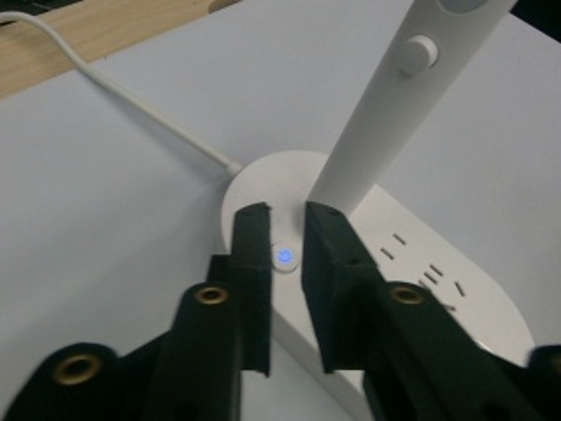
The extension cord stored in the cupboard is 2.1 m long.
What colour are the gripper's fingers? Black
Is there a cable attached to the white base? Yes, a cable is attached to the white base.
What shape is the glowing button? The glowing button is round.
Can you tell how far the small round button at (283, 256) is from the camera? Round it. about 7 inches
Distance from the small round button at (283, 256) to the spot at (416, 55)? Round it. about 4 inches
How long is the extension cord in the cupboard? The extension cord in the cupboard is 2.1 m long.
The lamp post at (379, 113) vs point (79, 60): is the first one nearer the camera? yes
